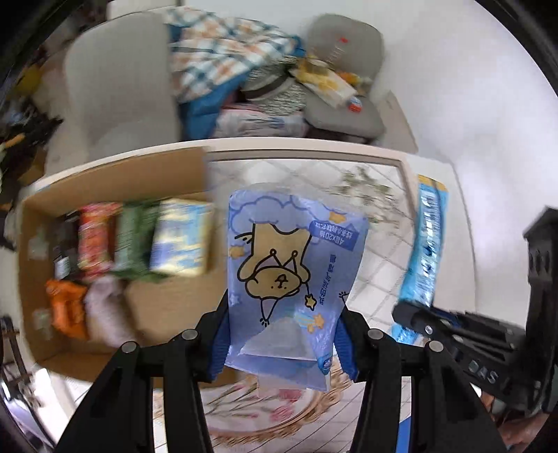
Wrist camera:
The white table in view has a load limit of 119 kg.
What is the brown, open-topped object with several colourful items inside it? It is a cardboard box.
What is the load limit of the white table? 119 kg
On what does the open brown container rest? On the white table
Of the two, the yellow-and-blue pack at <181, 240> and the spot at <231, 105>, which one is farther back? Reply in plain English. Of the yellow-and-blue pack at <181, 240> and the spot at <231, 105>, the more remote from the camera is the spot at <231, 105>.
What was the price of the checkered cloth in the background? The photo cannot show that
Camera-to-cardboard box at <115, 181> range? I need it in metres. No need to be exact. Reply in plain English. The image puts the cardboard box at <115, 181> at a depth of 0.22 m.
